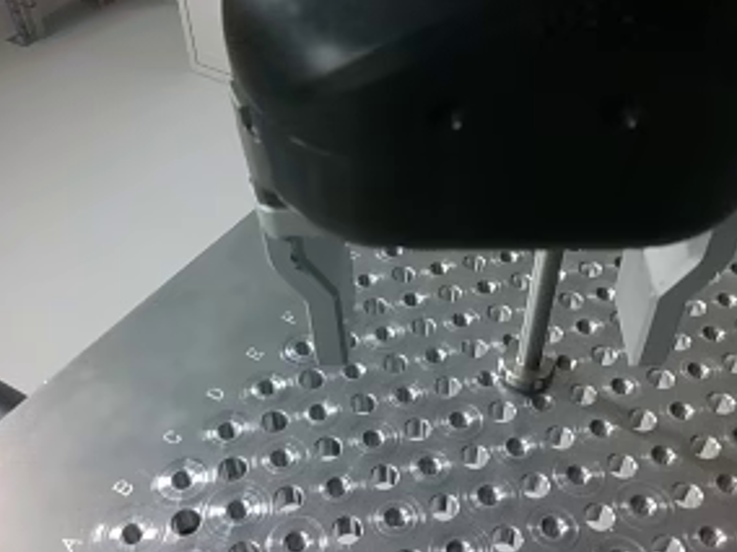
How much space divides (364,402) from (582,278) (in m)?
0.102

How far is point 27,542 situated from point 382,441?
10.2 cm

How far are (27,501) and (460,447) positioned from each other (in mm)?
126

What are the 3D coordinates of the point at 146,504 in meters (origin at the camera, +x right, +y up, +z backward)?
(-0.063, -0.065, -0.230)

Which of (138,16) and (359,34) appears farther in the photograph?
(138,16)

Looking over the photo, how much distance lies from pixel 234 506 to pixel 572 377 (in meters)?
0.117

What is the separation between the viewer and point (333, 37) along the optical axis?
8.2 centimetres

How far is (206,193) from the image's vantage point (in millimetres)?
1502

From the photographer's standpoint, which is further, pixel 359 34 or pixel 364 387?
pixel 364 387

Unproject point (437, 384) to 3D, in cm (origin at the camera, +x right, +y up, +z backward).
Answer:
(2.3, -3.6, -26.1)

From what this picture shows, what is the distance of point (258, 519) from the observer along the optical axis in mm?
225

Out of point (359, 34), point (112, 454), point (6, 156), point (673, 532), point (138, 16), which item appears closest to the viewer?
point (359, 34)

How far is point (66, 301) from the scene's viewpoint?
1294 millimetres

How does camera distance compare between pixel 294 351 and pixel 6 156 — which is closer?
pixel 294 351

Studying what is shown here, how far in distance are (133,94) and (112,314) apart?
0.666 meters

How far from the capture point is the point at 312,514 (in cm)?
22.6

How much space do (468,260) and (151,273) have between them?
1112 mm

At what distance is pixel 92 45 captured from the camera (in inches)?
74.90

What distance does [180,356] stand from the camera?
0.271m

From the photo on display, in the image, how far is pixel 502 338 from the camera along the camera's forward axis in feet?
0.905

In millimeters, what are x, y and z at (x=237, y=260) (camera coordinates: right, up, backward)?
(-50, 6, -307)

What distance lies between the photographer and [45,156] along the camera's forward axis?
158.2 centimetres

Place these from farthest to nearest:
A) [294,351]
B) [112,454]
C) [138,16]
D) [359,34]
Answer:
[138,16] > [294,351] > [112,454] > [359,34]
